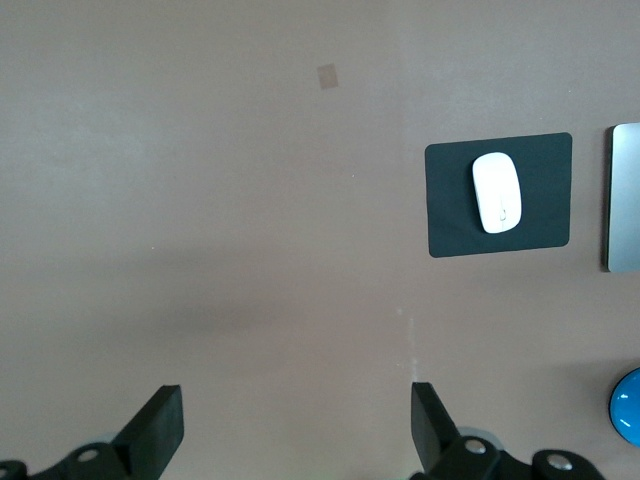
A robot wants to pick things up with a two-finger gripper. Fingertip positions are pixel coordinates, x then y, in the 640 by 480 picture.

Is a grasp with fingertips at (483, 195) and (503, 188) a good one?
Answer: No

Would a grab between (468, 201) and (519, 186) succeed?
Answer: Yes

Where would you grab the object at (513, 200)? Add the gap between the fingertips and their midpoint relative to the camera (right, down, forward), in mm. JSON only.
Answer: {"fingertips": [[466, 198], [521, 184]], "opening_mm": 80, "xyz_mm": [242, -74, 547]}

